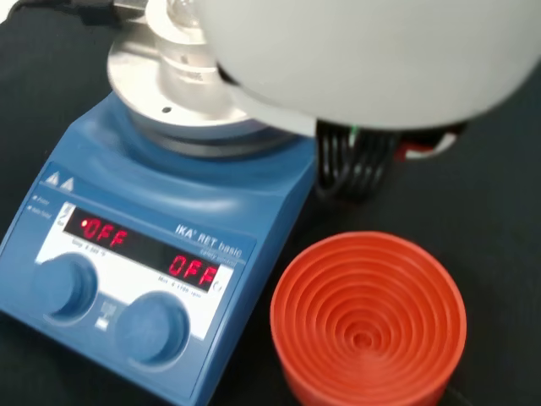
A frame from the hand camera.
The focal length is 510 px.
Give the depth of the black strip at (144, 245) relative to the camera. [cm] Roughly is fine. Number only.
30
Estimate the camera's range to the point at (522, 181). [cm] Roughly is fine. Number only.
34
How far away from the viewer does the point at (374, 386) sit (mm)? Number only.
257
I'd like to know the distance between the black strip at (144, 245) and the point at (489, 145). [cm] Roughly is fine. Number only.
24
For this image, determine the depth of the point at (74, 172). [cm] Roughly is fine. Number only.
33
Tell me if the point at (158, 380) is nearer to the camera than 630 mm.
Yes.
